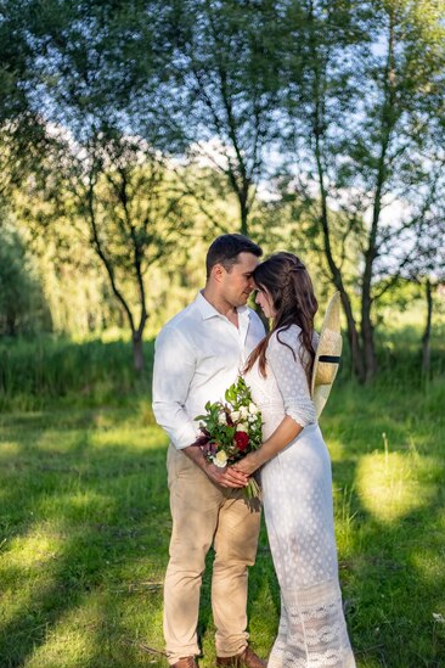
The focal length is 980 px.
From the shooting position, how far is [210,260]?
4.86 meters

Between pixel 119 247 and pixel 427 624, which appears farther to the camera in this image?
pixel 119 247

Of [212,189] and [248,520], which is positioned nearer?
[248,520]

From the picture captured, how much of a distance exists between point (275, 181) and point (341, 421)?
203 inches

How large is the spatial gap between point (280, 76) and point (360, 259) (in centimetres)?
346

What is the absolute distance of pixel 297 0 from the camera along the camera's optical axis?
1594 cm

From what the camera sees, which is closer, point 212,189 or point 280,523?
point 280,523

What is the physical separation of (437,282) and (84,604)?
11.7 m

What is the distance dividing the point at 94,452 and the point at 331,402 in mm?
4472

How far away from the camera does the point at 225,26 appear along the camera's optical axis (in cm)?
1627

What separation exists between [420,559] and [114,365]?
11.8 m

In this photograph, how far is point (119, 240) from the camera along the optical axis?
60.5 feet

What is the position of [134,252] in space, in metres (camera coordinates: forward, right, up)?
(18.43, -1.66, 1.53)

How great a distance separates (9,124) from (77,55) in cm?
173

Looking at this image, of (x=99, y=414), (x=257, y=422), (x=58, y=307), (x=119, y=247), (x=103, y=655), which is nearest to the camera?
(x=257, y=422)

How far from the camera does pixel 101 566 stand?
704 cm

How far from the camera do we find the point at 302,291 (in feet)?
14.7

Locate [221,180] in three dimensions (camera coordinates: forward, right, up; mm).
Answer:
(17301, -11, 2709)

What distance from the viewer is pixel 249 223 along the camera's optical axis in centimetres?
1699

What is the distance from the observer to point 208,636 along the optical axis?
5.78 metres

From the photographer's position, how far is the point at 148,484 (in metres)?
9.75

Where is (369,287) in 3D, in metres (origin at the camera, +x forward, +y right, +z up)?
(16.97, 2.54, 0.80)

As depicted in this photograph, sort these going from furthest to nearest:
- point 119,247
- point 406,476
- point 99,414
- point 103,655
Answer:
point 119,247, point 99,414, point 406,476, point 103,655
